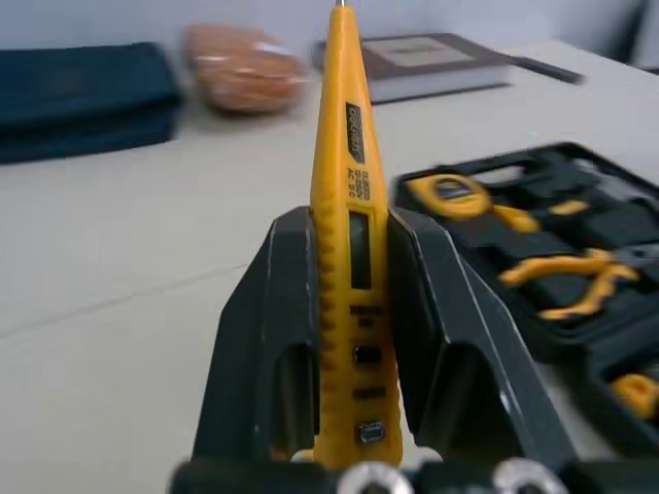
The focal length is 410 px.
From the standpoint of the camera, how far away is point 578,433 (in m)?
0.21

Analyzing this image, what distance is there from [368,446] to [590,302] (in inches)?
9.74

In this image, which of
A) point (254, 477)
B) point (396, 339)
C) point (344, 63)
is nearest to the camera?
point (254, 477)

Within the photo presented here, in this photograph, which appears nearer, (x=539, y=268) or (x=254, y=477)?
(x=254, y=477)

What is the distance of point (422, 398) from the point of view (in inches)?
2.55

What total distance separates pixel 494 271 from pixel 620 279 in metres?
0.08

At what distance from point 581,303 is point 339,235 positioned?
246 mm

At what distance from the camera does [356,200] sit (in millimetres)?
85

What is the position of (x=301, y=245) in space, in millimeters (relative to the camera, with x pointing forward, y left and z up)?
(71, 5, 0)

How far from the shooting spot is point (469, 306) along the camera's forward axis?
0.205ft

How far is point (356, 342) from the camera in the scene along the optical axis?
0.08m

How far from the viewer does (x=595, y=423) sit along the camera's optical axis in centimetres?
21.4

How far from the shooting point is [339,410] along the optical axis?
0.07 meters

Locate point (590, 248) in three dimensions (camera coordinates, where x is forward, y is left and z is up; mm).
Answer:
(310, -201, -3)

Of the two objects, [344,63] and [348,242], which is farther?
[344,63]

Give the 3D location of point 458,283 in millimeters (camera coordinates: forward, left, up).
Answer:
(66, -21, -6)

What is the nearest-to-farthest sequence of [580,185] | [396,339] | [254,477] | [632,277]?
1. [254,477]
2. [396,339]
3. [632,277]
4. [580,185]

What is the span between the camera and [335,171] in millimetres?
87

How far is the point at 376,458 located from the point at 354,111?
2.97 inches

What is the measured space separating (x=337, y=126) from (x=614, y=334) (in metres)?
0.24

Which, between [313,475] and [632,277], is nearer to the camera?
[313,475]

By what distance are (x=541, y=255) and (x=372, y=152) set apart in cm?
24.8

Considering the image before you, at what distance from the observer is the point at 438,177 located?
36.0 centimetres
